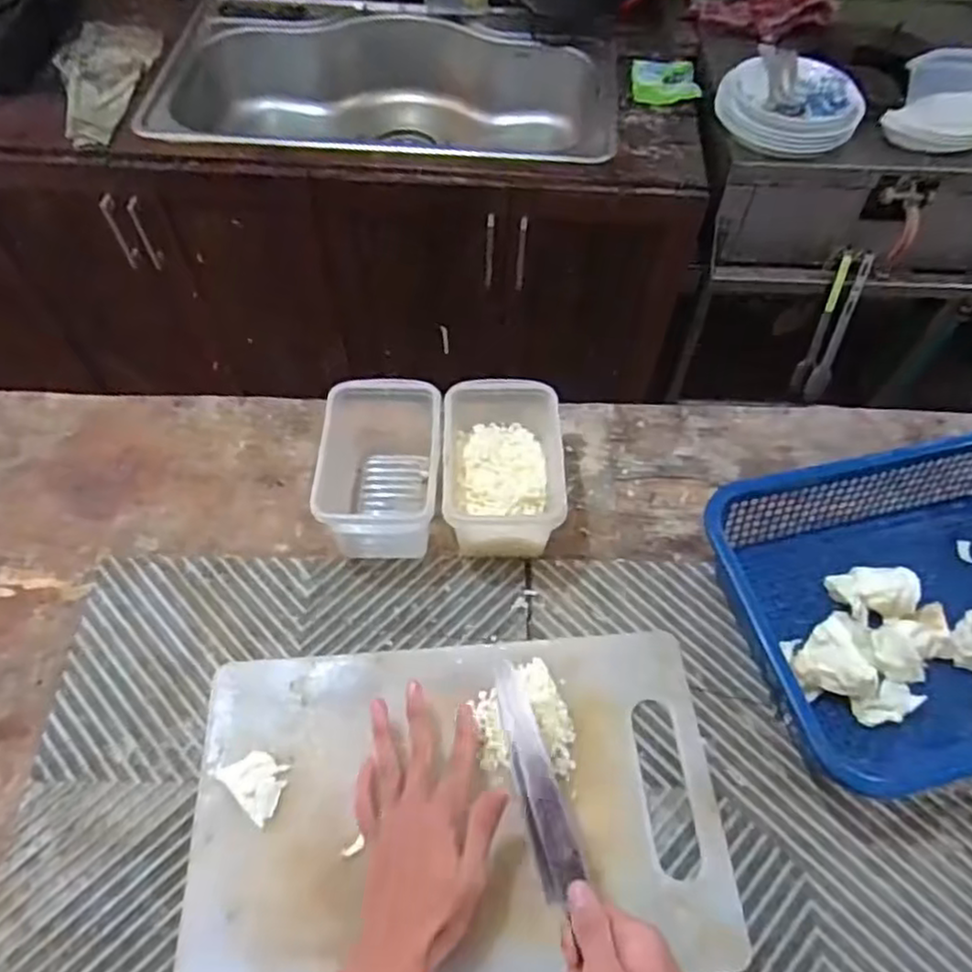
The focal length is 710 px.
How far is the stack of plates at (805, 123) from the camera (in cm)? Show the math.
Edge pixels: (714, 106), (866, 106)
Actual size ≈ 24.4 cm
Size in the image = 866 − 714 = 152 px
Distance = focal length × actual size ÷ size in the image = 710 × 24.4 ÷ 152 = 114.0 cm
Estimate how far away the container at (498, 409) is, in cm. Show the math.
Edge pixels: (504, 378), (504, 557)
Actual size ≈ 16.9 cm
Size in the image = 557 − 378 = 179 px
Distance = focal length × actual size ÷ size in the image = 710 × 16.9 ÷ 179 = 67.0 cm
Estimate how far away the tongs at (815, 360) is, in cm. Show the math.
Edge pixels: (863, 253), (802, 401)
Actual size ≈ 28.3 cm
Size in the image = √((863 − 802)² + (401 − 253)²) = 160 px
Distance = focal length × actual size ÷ size in the image = 710 × 28.3 ÷ 160 = 125.6 cm
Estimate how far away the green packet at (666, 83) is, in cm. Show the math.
Edge pixels: (629, 89), (702, 91)
Actual size ≈ 13.0 cm
Size in the image = √((702 − 629)² + (91 − 89)²) = 73 px
Distance = focal length × actual size ÷ size in the image = 710 × 13.0 ÷ 73 = 126.4 cm
